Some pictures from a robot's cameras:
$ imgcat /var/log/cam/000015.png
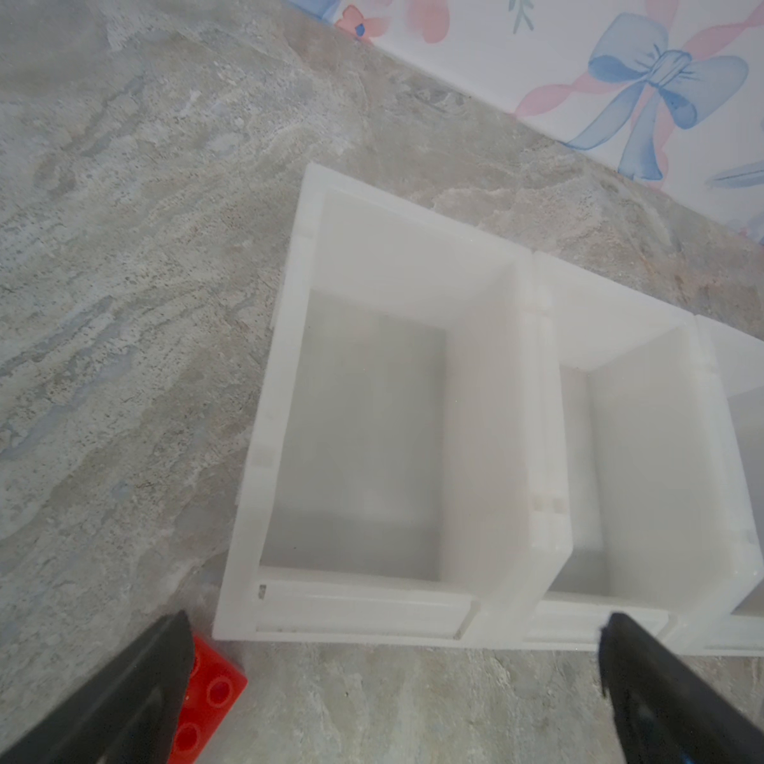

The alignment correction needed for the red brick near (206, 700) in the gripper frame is 2.8 inches to the left and 3.3 inches down.
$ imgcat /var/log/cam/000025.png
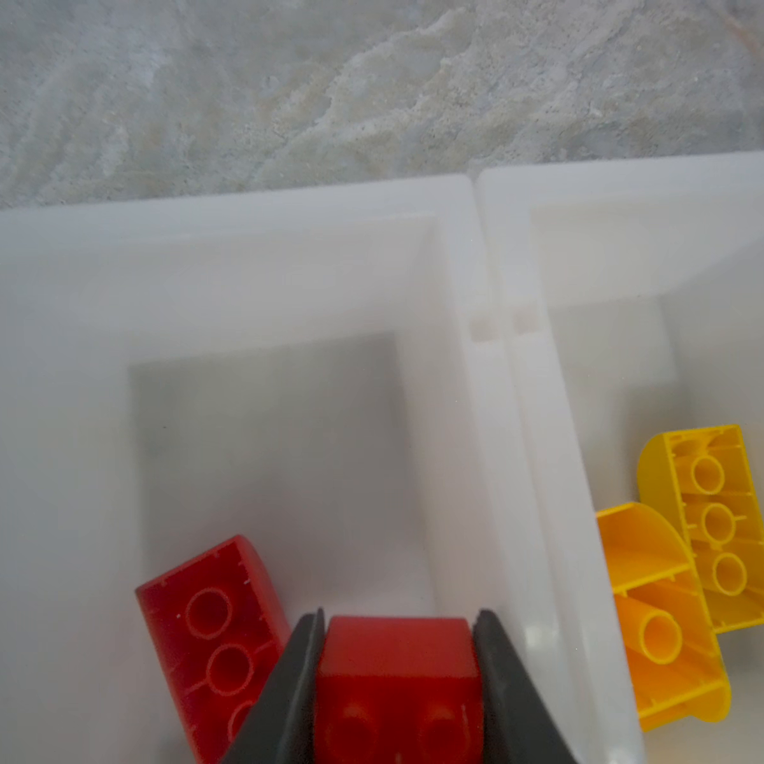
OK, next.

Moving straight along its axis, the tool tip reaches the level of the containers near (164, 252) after 1.3 inches.
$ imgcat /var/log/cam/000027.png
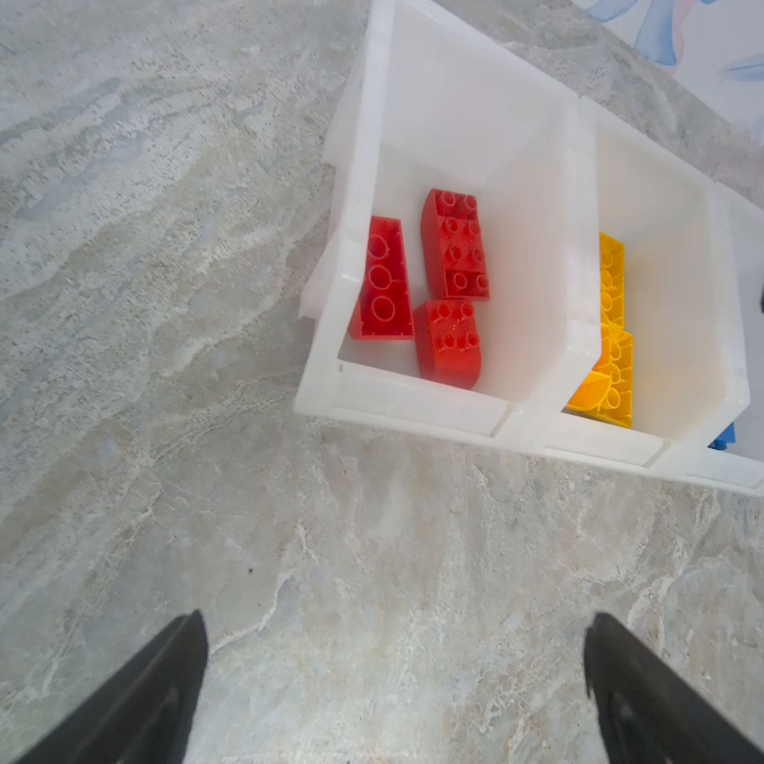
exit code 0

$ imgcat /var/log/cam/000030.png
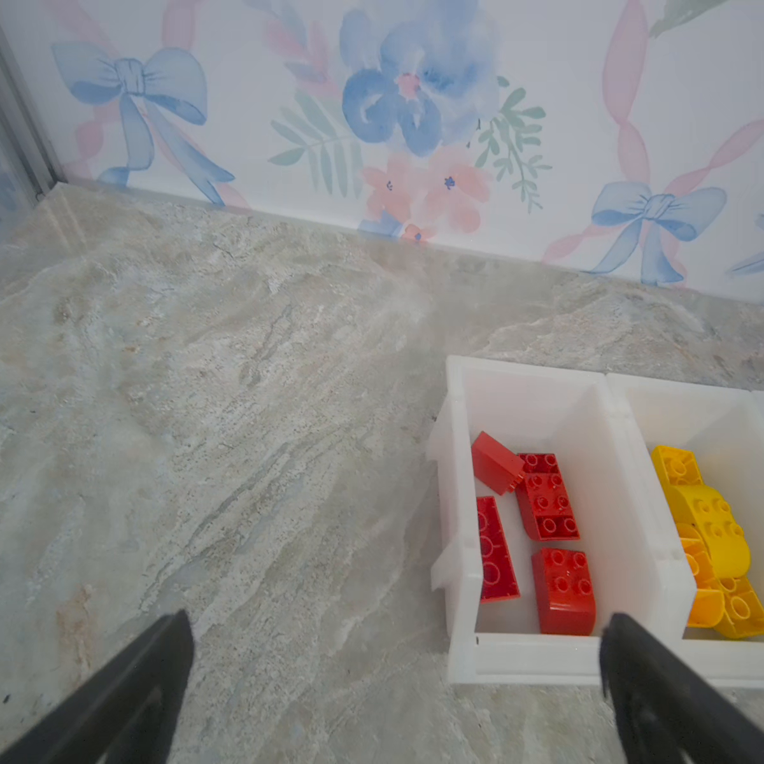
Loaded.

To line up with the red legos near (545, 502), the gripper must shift right.
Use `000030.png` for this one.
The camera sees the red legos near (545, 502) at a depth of 12.2 inches.
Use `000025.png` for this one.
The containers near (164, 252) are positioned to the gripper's left.
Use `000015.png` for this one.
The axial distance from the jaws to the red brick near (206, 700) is 1.4 inches.
